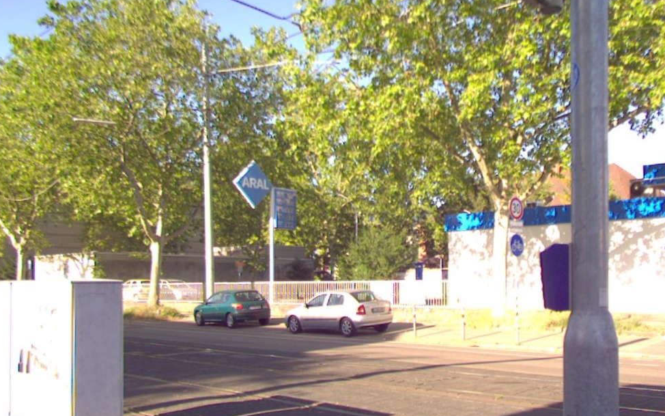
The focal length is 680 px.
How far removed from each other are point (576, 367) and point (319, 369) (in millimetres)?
4553

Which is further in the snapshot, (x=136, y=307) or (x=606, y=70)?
(x=136, y=307)

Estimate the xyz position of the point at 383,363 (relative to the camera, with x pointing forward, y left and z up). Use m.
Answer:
(11.84, -0.91, -2.66)

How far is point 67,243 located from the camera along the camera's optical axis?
233 feet

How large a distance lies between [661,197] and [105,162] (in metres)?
26.5

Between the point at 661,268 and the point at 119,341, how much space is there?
68.9ft

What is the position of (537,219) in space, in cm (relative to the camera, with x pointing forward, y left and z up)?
(2542, -787, -41)

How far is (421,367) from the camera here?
11.0 meters

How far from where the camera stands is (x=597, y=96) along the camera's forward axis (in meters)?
1.83

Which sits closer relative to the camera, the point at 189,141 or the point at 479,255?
the point at 479,255

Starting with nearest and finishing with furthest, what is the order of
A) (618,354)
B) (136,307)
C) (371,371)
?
1. (371,371)
2. (618,354)
3. (136,307)

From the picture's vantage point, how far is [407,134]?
22997 mm

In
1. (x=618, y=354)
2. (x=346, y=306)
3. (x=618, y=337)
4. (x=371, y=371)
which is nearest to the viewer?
(x=371, y=371)

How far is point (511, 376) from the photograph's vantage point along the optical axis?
9.73 m

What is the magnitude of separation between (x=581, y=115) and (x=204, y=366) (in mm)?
10910

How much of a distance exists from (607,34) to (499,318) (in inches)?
776

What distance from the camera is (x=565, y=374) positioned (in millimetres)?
9831

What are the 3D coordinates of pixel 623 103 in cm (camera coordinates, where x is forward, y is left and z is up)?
(185, -81, 28)

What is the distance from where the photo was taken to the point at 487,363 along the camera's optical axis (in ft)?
40.0

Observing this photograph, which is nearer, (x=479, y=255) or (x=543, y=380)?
(x=543, y=380)

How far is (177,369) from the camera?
1126cm

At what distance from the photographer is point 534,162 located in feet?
73.4

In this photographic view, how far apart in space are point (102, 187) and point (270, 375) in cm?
3061
